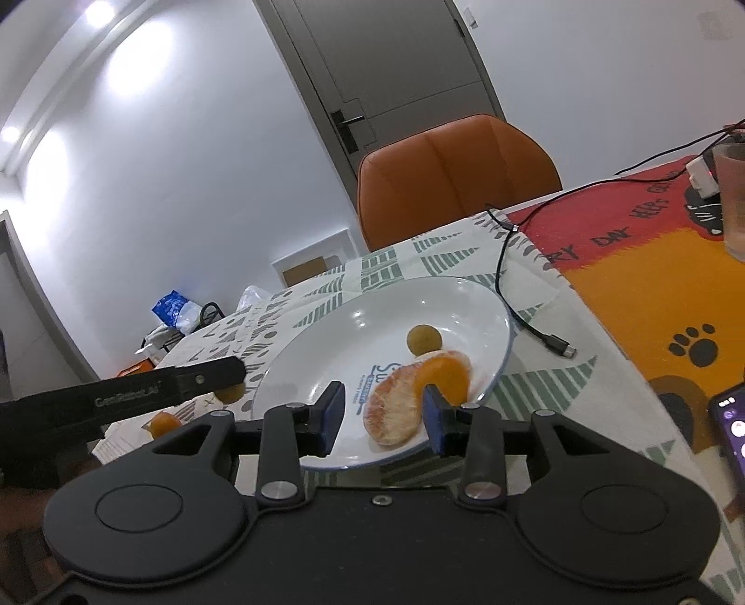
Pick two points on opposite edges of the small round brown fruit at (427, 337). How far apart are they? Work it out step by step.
Actual size ≈ 2.8 cm
Edge pixels: (406, 344), (440, 334)
Size in the image = sqrt((440 - 406)^2 + (344 - 334)^2) = 35 px
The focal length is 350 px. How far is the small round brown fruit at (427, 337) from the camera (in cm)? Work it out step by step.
Depth = focal length * actual size / size in the image = 350 * 2.8 / 35 = 28.0 cm
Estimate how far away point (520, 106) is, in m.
1.25
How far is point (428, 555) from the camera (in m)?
0.04
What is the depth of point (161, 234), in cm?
174.1
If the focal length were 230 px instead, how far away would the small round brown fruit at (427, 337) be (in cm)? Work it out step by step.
Depth = focal length * actual size / size in the image = 230 * 2.8 / 35 = 18.4 cm
